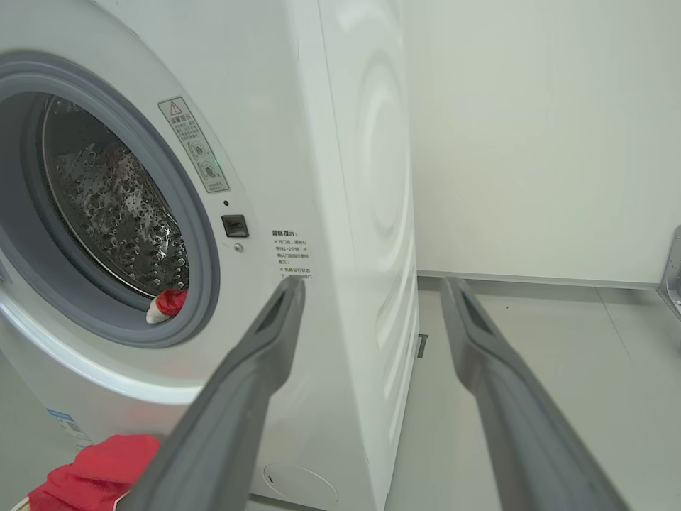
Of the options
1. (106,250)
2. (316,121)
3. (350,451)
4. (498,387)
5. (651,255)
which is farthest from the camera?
(651,255)

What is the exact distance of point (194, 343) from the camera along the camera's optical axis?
0.42 meters

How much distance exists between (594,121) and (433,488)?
75.0 cm

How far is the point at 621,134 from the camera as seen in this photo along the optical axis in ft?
2.22

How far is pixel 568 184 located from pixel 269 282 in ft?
2.40

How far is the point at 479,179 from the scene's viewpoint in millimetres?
804

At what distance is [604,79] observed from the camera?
0.65 metres

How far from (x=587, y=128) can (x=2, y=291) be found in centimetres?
103.5

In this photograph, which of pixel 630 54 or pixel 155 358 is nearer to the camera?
pixel 155 358

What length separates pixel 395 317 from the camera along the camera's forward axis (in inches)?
21.36

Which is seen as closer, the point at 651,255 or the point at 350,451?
the point at 350,451

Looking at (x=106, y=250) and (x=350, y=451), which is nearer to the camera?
(x=350, y=451)

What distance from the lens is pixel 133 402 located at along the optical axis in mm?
487

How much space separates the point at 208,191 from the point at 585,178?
77.5cm

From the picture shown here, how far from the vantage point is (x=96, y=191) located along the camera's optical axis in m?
0.56

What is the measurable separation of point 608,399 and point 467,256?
1.424 feet

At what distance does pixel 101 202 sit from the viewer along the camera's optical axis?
567 millimetres

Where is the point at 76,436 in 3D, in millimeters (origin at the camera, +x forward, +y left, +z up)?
(615, 476, -326)

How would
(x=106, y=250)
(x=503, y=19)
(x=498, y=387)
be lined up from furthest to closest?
(x=503, y=19) > (x=106, y=250) > (x=498, y=387)

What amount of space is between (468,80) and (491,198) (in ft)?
0.84

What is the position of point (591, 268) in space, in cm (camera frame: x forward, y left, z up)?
(82.2, -61.3, -3.0)

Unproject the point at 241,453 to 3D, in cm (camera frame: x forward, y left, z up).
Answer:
(6.4, 1.9, -3.7)

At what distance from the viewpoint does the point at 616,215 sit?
750 millimetres
